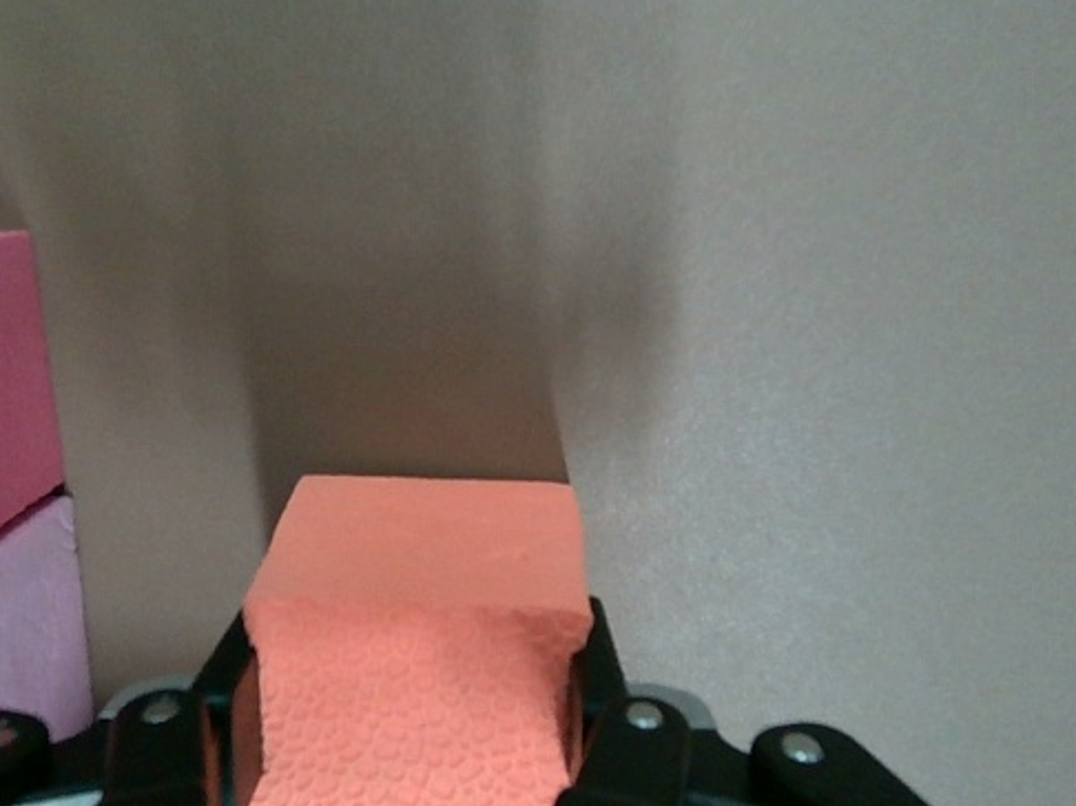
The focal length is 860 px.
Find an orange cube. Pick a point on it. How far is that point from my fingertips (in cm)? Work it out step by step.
Where the fingertips would meet: at (424, 668), depth ≈ 16.4 cm
Orange cube: at (410, 678), depth ≈ 13.2 cm
Forward = object depth - fingertip depth = 13.2 - 16.4 = -3.2 cm
Right of the fingertips ≈ 0.0 cm
Down from the fingertips ≈ -1.1 cm
Straight-line distance = sqrt(forward^2 + right^2 + down^2) = sqrt((-3.2)^2 + 0.0^2 + (-1.1)^2) = 3.4 cm
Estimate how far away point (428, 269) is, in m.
0.18
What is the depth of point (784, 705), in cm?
19.8
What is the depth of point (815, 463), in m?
0.18
